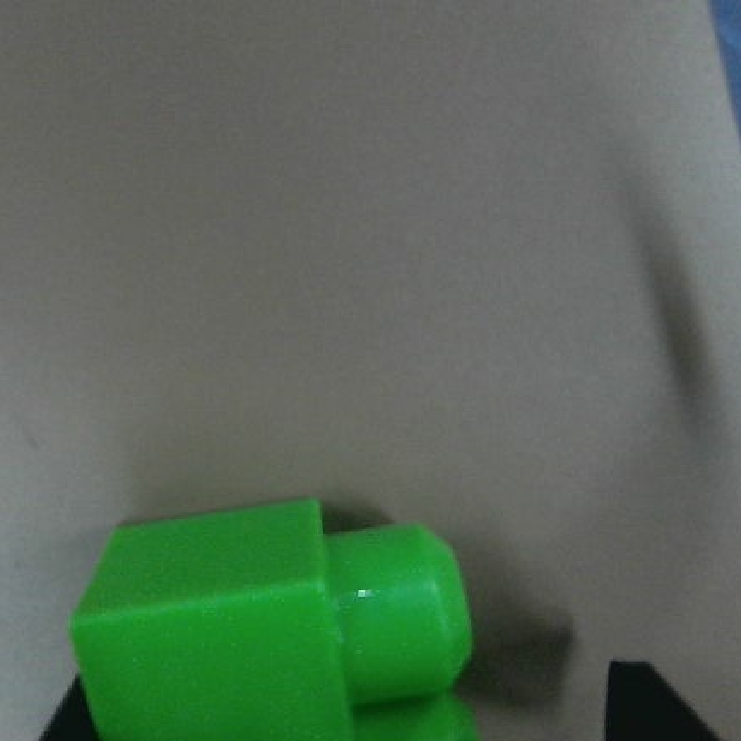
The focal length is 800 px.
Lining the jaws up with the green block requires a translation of 16mm to the left and 24mm up.
